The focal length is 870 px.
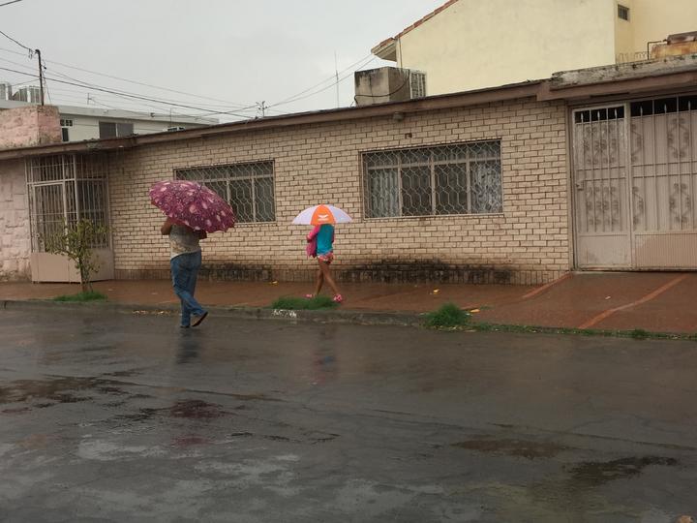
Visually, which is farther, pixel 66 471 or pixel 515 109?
pixel 515 109

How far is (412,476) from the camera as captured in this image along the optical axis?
498cm

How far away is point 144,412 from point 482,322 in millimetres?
5524

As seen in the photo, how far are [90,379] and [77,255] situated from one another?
877 centimetres

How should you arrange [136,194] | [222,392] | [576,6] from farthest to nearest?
[576,6] > [136,194] > [222,392]

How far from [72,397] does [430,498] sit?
4.07 meters

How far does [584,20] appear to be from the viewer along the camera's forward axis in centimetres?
2939

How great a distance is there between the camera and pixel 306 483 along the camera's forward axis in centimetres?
488

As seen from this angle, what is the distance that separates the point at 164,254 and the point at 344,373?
476 inches

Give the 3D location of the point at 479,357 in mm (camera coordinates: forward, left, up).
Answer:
(9008, -1358, -997)

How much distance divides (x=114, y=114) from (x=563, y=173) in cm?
4448

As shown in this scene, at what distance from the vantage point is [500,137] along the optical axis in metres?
14.8

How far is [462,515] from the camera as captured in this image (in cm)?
430

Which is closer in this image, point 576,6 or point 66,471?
point 66,471

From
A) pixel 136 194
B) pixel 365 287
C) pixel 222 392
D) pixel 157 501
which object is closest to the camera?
pixel 157 501

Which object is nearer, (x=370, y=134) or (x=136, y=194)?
(x=370, y=134)

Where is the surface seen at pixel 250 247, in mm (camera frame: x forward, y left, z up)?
(18203, 2055, 294)

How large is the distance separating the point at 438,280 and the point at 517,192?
2.15 meters

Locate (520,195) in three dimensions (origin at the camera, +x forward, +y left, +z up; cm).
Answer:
(1463, -289, 112)

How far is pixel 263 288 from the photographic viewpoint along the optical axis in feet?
54.6

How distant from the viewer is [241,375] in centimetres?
846

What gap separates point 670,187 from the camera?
43.9ft

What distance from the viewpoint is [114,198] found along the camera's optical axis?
2050 cm
